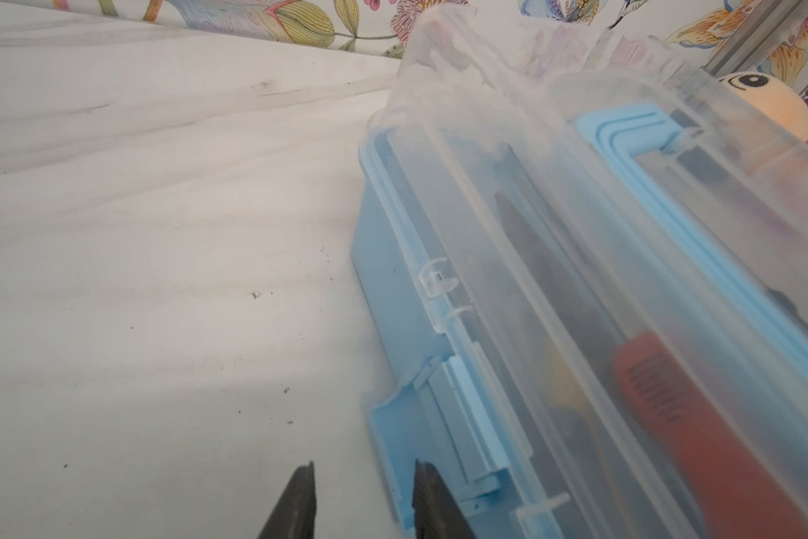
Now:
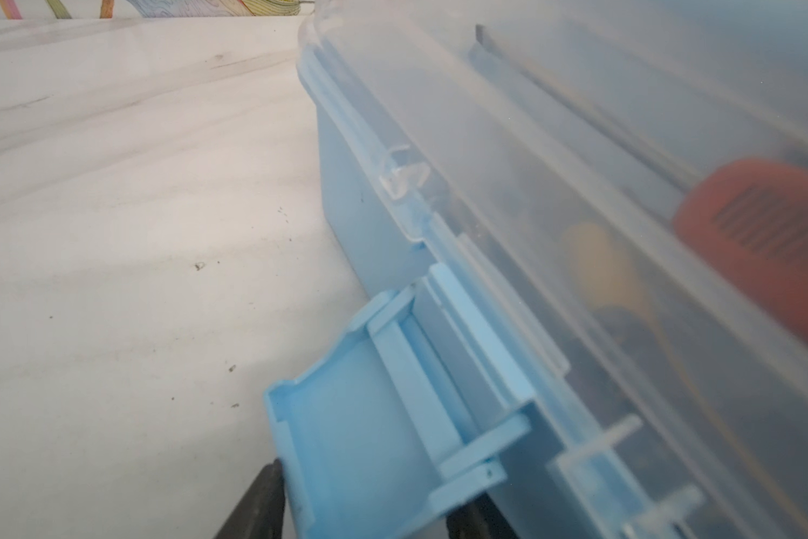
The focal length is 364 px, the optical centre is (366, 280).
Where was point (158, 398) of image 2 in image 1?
[227, 410]
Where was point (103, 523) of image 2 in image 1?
[190, 509]
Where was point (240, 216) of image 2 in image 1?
[289, 252]
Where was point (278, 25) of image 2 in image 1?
[316, 58]
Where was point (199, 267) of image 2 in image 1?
[255, 296]
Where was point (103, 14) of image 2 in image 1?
[149, 15]
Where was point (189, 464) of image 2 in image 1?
[254, 468]
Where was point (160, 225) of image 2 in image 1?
[220, 251]
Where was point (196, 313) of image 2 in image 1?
[255, 338]
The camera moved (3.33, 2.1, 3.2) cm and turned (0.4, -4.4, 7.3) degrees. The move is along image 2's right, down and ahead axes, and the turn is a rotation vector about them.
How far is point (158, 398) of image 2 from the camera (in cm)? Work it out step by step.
In image 1: (227, 410)
Lens distortion: small
Without the rotation = (227, 410) rotated by (-0.4, 4.4, -7.3) degrees = (275, 424)
Disparity in x = 275 - 158 = 117 px
Pixels from centre = 275 - 366 = -91 px
Depth = (focal length * move right - pixels from centre * move ahead) / disparity = (364 * 3.33 - (-91) * 3.2) / 117 = (1212.12 - (-291.2)) / 117 = 1503.32 / 117 = 12.8 cm
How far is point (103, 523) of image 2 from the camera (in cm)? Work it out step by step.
In image 1: (190, 509)
Lens distortion: small, but non-square pixels can throw off triangulation
Depth ≈ 10.8 cm
